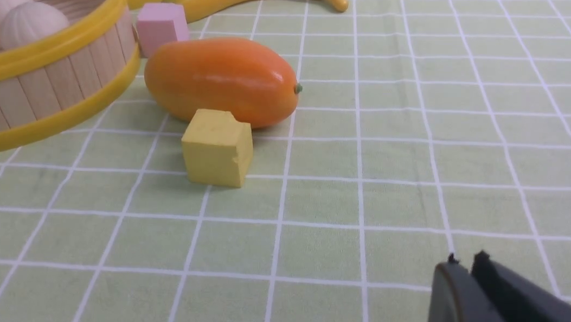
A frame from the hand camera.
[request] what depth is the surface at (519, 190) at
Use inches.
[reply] The camera is 11.8 in from the surface at (519, 190).
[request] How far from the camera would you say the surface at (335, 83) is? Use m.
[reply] Estimated at 0.395 m.
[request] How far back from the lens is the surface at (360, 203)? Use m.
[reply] Around 0.296 m.
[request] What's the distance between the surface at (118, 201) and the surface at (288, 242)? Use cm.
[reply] Around 11.1 cm, point to point.
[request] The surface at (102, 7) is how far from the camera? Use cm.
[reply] The camera is 36.0 cm from the surface at (102, 7).
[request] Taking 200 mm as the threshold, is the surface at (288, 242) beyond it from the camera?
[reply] yes
